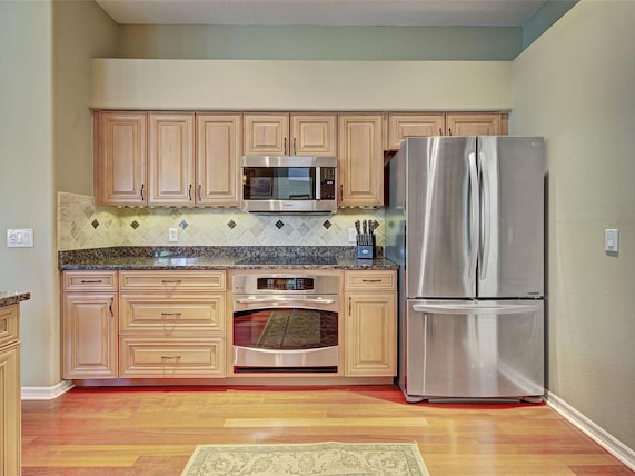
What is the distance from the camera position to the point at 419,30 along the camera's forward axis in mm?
3498

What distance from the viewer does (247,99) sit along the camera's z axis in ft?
10.5

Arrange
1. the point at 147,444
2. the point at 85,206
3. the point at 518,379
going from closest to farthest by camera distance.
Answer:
the point at 147,444 → the point at 518,379 → the point at 85,206

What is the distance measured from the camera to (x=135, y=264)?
2.96 metres

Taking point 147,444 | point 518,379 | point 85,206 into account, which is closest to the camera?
point 147,444

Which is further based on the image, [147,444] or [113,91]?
[113,91]

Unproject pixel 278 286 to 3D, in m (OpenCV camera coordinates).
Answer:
(-0.28, 0.35, 2.90)

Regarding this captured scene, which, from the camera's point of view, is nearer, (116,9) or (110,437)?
(110,437)

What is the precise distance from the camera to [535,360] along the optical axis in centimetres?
262

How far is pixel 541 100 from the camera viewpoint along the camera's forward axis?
2.72m

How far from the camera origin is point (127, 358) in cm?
290

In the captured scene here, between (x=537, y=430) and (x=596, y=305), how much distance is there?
817mm

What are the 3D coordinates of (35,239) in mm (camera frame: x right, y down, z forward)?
(-1922, 11, 2748)

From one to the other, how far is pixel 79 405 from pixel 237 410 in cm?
107

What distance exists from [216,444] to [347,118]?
248 cm

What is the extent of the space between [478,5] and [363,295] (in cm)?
250

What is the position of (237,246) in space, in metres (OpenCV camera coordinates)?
(-0.72, 0.07, 3.58)

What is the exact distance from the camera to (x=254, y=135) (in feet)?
10.6

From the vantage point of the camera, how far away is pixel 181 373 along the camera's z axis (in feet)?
9.53

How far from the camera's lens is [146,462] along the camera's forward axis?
205 centimetres

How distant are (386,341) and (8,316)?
7.23 feet

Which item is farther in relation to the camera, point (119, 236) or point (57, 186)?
point (119, 236)

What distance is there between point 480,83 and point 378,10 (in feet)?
3.39
